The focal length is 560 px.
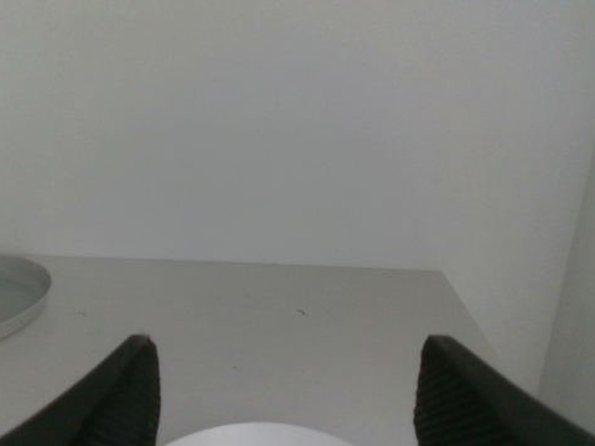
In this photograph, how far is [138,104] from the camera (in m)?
0.594

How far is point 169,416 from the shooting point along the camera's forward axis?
384 millimetres

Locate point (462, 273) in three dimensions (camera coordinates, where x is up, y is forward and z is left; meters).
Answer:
(-0.058, 0.666, -0.190)

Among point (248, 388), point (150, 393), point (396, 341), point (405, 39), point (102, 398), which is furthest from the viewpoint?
point (405, 39)

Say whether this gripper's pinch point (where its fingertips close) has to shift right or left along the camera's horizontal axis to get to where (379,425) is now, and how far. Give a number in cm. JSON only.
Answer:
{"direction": "right", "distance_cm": 5.8}

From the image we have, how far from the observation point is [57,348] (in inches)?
18.12

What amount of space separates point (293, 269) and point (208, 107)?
20.6cm

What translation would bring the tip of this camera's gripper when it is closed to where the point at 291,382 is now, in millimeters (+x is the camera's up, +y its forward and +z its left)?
(-91, 316, 3)

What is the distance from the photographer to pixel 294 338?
1.638ft

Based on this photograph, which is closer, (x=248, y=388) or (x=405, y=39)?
(x=248, y=388)

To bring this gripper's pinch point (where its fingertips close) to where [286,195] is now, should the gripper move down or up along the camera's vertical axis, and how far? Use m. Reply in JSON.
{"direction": "up", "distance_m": 0.064}

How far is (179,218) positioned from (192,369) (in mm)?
237

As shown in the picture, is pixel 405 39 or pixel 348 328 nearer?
pixel 348 328

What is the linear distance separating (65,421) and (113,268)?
0.577 metres

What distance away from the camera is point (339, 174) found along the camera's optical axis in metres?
0.624

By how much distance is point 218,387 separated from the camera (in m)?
0.423

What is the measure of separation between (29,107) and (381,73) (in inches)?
14.91

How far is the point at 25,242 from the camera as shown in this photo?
64.7cm

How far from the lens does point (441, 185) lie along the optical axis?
2.071ft

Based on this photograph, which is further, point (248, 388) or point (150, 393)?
point (248, 388)

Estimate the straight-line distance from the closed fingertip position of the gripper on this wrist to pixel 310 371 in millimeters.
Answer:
344

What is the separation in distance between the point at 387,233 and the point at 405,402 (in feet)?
0.848

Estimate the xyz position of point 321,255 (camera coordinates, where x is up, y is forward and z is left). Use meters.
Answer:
(-0.038, 0.656, -0.028)

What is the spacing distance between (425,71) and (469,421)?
21.30 inches

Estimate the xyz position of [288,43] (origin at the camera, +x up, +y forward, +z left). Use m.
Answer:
(0.184, 0.578, 0.010)

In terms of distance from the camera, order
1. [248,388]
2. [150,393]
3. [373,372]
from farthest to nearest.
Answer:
[373,372] → [248,388] → [150,393]

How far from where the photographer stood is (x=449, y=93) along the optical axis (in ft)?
1.968
